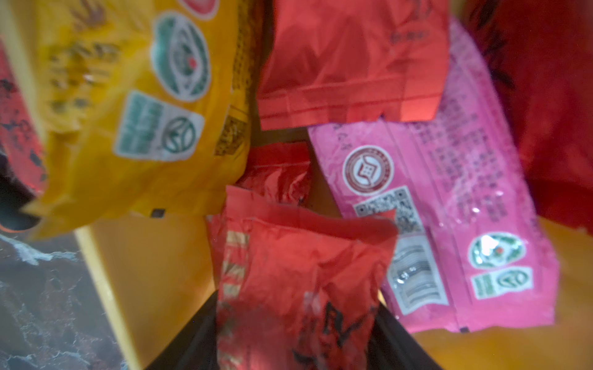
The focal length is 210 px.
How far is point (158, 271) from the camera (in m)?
0.081
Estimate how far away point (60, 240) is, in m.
0.167
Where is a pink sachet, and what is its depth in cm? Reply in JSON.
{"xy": [472, 274], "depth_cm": 6.9}
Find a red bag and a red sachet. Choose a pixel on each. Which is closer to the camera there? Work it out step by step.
Red bag: at (357, 63), depth ≈ 5.8 cm
Red sachet: at (276, 175), depth ≈ 8.8 cm
Compare the depths: 5.8 < 8.8
Closer to the camera: red bag
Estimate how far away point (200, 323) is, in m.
0.073
